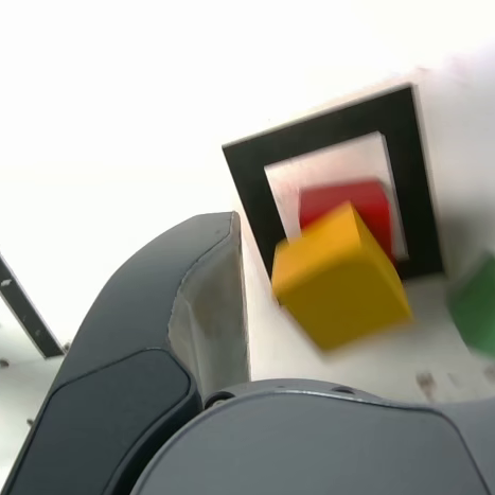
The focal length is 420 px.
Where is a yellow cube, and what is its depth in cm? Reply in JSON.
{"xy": [336, 280], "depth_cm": 15.2}
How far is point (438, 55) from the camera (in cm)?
18.3
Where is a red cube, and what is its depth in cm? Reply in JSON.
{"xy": [367, 195], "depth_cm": 19.2}
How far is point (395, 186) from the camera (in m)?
0.213
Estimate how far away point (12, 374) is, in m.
0.329
